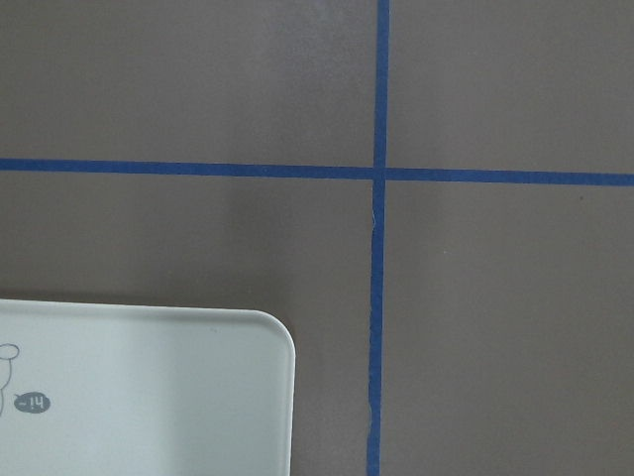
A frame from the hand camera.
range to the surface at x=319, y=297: 36.7 centimetres
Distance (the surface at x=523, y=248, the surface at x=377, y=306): 12.7 centimetres
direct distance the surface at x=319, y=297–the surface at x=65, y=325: 20.3 centimetres
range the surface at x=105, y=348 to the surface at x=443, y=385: 26.9 centimetres
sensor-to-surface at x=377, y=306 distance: 36.6 centimetres
